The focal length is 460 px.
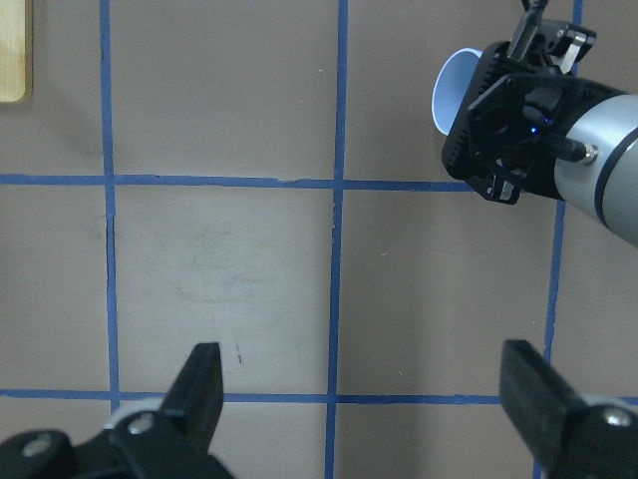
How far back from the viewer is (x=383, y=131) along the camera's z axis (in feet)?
1.61

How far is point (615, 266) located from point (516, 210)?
0.13 meters

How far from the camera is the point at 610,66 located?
49.4 centimetres

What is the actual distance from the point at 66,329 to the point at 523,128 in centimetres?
48.1

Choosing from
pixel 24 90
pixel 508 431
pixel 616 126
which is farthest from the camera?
pixel 508 431

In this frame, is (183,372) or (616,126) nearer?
(183,372)

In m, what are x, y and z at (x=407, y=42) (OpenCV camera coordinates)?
(0.090, -0.208, 0.484)

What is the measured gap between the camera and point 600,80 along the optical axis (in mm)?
494

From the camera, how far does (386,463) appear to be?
51.5 centimetres

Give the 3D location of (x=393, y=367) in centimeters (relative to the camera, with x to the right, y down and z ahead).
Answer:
(7.9, 13.8, 50.7)

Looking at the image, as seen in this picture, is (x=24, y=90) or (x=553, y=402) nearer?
(x=553, y=402)

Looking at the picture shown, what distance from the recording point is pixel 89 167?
486 mm

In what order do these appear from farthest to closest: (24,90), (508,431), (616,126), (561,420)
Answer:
(508,431) > (24,90) > (616,126) > (561,420)

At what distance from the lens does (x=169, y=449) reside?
86 millimetres

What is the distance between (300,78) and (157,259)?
0.804 feet

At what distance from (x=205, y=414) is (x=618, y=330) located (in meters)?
0.54

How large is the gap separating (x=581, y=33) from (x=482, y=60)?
6.5 cm

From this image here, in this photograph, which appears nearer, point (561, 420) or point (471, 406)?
point (561, 420)

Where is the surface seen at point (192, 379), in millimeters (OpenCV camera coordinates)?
(-32, 34, 114)

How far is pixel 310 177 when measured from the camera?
19.36 inches

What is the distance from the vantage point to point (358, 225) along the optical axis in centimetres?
49.6

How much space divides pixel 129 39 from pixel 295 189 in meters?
0.23

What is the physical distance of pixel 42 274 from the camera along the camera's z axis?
493mm
